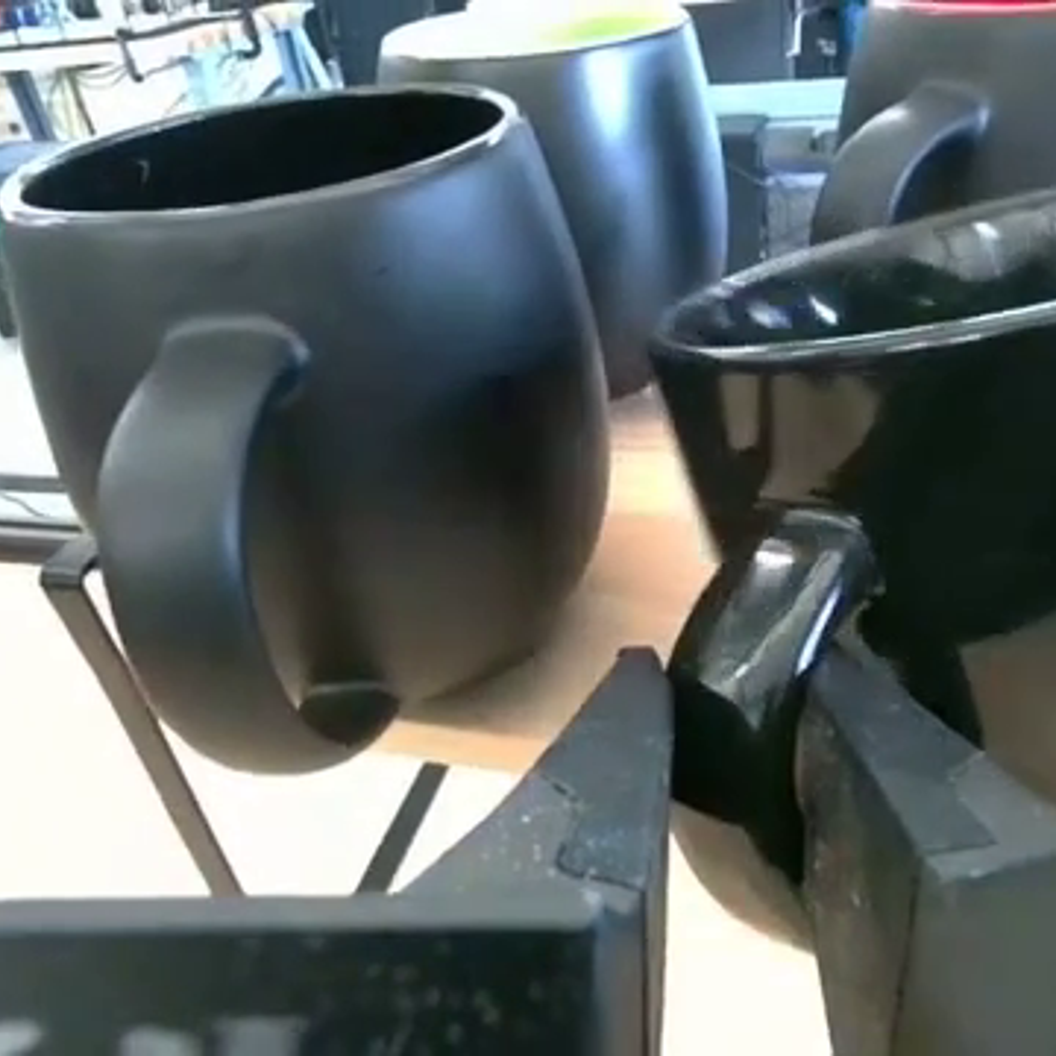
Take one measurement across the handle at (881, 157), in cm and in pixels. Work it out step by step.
Real span ≈ 2.0 cm
Endpoints: (852, 136), (929, 190)
Span in the image = √((929 - 852)² + (190 - 136)²) = 94 px
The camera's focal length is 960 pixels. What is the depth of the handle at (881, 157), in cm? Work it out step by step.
Depth = focal length × real span / span in the image = 960 × 2.0 / 94 = 20.4 cm
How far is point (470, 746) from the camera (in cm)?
19.3
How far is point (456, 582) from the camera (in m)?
0.166
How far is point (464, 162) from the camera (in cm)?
14.4
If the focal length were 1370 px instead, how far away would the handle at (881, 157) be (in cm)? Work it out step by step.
Depth = focal length × real span / span in the image = 1370 × 2.0 / 94 = 29.1 cm
